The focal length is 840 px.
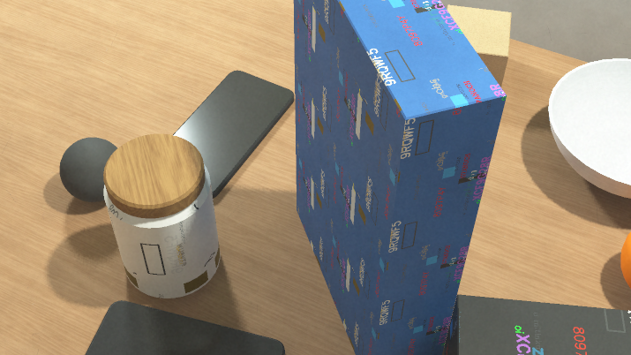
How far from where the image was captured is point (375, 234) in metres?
0.505

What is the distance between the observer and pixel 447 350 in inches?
24.43

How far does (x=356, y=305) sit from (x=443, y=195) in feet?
0.536

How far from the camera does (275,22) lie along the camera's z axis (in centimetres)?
90.3

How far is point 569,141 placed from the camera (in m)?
0.774

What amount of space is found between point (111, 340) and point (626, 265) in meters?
0.403

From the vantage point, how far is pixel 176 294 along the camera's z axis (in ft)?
2.179

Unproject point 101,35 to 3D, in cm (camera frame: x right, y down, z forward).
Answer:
(-22.8, -15.1, 88.7)

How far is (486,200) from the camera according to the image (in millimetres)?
744

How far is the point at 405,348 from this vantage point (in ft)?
1.924

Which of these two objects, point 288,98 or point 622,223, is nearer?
point 622,223

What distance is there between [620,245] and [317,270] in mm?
259

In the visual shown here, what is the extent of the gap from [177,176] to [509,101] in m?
0.373

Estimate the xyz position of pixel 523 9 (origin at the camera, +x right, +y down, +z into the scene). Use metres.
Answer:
(0.265, -0.214, 1.070)

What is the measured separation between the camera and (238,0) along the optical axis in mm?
928
